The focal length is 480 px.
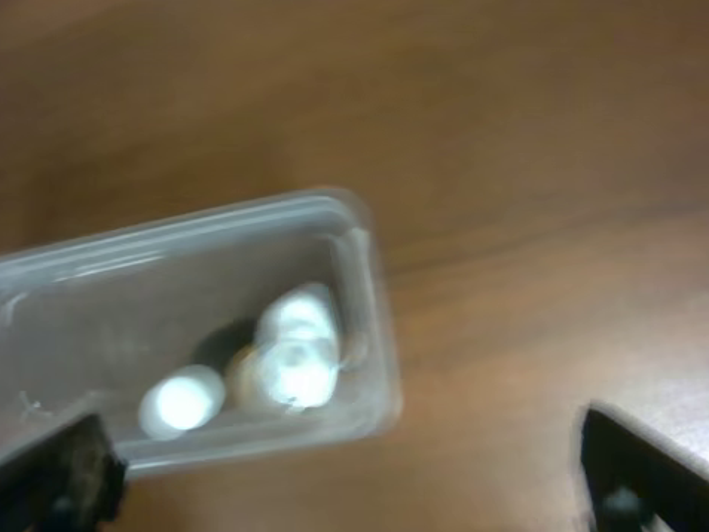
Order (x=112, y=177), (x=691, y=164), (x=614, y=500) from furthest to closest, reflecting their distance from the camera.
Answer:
1. (x=112, y=177)
2. (x=691, y=164)
3. (x=614, y=500)

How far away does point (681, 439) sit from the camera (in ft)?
1.12

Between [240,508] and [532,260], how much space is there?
0.28 meters

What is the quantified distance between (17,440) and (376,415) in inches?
11.59

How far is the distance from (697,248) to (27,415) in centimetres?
51.6

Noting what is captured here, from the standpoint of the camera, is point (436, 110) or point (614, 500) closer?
point (614, 500)

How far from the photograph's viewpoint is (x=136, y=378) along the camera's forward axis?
36.6cm

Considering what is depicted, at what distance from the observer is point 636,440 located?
3.15 inches

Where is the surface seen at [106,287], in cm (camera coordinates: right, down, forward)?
(-19.5, 1.7, 36.6)

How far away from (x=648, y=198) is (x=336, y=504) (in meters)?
0.31

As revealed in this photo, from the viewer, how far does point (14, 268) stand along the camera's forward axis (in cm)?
37.1

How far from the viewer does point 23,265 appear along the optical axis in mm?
370

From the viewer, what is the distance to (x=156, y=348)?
0.36m

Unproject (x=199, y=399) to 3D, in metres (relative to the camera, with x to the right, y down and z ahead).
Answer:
(-0.093, 0.080, 0.286)

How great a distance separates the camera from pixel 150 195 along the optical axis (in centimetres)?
36.2

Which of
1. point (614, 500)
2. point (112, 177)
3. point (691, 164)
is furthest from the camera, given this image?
point (112, 177)

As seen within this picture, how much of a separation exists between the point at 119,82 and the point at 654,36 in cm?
38.6

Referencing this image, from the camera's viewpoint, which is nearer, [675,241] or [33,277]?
[675,241]

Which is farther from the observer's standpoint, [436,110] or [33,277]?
[33,277]

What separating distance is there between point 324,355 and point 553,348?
17.5 cm

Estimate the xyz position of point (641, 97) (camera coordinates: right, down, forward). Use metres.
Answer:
(0.194, -0.115, 0.337)

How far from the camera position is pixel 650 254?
0.34m

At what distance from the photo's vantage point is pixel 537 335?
346 millimetres
